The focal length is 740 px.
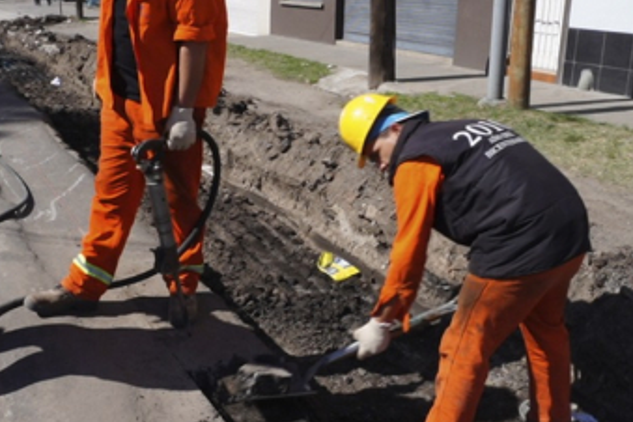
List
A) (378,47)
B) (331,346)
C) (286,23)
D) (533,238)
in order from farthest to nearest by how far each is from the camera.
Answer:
(286,23) → (378,47) → (331,346) → (533,238)

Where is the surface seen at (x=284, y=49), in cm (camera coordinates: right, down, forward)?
(-62, -302, 1390)

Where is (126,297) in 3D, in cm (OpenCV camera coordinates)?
(-95, 43, 363)

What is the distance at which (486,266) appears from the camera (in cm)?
274

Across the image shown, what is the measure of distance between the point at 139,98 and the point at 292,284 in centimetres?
193

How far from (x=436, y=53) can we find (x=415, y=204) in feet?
32.3

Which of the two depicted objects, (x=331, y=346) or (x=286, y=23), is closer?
(x=331, y=346)

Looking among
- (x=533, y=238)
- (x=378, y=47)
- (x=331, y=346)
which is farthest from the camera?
(x=378, y=47)

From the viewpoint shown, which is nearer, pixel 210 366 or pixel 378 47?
pixel 210 366

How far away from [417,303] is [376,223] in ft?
3.09

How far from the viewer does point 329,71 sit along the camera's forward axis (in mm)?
10897

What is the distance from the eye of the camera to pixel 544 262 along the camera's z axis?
2681 millimetres

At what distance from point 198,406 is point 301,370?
2.78ft

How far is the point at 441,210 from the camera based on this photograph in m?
2.83

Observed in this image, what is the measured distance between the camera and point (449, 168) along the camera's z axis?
271 centimetres

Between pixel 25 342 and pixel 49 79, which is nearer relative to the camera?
pixel 25 342

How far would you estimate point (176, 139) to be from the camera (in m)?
3.08

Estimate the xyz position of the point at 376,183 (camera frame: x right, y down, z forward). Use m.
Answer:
(0.43, -0.20, 5.64)

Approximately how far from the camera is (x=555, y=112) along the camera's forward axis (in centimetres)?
783

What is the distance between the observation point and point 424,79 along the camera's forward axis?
1026 centimetres

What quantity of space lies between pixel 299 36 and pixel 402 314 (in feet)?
44.1

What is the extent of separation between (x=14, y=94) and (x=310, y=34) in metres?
7.94

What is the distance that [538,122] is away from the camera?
7.28 meters
